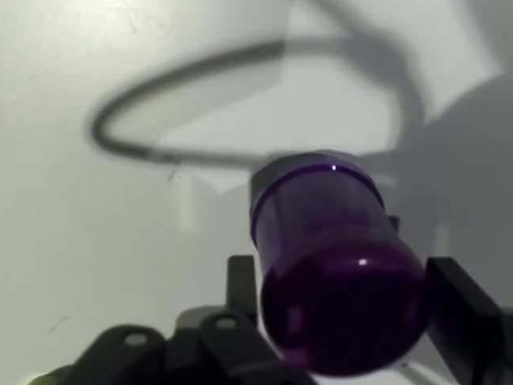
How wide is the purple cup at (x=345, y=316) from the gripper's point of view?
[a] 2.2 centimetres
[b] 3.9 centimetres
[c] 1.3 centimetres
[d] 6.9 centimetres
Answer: b
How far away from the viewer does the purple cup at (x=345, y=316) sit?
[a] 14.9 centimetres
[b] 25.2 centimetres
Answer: a
